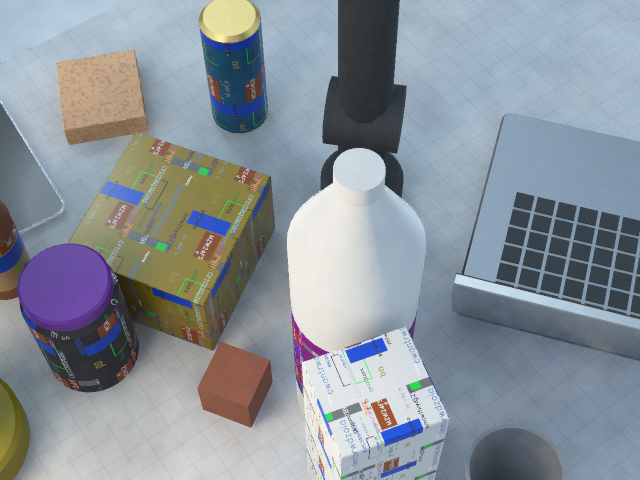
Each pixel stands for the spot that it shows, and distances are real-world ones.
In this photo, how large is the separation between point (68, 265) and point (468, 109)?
1.396 feet

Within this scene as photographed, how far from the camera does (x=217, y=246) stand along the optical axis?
2.784ft

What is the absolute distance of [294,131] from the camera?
1.010 metres

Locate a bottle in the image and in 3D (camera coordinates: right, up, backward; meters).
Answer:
(352, 261), at (0.019, -0.013, -0.636)

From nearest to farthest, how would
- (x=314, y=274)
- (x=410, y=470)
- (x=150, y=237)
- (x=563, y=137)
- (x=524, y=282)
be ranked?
(x=314, y=274) < (x=410, y=470) < (x=150, y=237) < (x=524, y=282) < (x=563, y=137)

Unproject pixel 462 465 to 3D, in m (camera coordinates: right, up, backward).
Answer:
(0.112, -0.177, -0.838)

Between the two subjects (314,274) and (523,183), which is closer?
(314,274)

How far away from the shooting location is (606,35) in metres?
1.069

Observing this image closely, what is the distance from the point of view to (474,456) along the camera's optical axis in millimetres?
762

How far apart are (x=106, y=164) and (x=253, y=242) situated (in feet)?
0.605

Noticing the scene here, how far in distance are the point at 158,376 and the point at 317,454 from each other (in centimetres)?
19.5

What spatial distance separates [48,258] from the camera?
796 millimetres

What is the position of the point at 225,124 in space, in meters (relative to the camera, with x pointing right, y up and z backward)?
(-0.088, 0.108, -0.997)

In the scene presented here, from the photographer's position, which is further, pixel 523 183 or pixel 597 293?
pixel 523 183

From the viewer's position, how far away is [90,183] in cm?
98.1

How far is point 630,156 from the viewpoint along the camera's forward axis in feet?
3.205

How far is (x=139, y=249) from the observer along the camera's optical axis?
0.848m

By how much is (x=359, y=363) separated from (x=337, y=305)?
0.039m
